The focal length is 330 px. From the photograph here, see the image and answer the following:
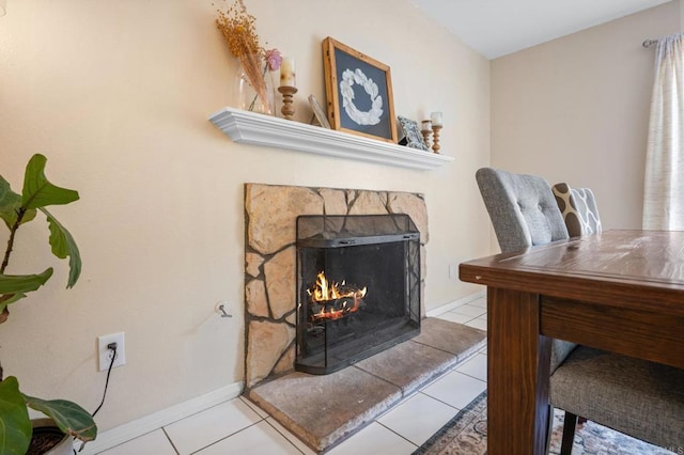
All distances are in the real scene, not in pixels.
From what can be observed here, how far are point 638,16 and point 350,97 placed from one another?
2.66 metres

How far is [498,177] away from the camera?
1.08m

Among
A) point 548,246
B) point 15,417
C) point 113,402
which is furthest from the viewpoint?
point 113,402

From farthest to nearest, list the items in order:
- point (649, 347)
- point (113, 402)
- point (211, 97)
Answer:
point (211, 97)
point (113, 402)
point (649, 347)

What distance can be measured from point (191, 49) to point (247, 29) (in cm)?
27

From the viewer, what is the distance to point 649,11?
266 cm

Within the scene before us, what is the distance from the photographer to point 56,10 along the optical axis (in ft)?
3.68

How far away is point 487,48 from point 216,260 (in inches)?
131

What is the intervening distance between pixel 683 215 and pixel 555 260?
2.78m

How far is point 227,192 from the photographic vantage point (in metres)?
1.52

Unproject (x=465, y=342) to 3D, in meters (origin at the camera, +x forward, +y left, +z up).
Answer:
(2.04, -0.76, -0.71)

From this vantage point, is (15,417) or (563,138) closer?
(15,417)

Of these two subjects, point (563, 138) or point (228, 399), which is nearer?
point (228, 399)

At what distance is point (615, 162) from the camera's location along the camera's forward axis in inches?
111

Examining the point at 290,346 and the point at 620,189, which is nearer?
the point at 290,346

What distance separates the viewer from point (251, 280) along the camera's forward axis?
1583 millimetres

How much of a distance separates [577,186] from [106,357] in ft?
11.9

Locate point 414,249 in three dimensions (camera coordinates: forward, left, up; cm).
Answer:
(225, -49, -15)

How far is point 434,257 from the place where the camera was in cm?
270

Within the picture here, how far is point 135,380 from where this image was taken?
1.28 metres

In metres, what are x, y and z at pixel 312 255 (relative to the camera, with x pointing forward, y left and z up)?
(1.76, 0.16, -0.15)

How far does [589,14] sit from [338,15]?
2.26 meters

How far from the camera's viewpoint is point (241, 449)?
1213 mm
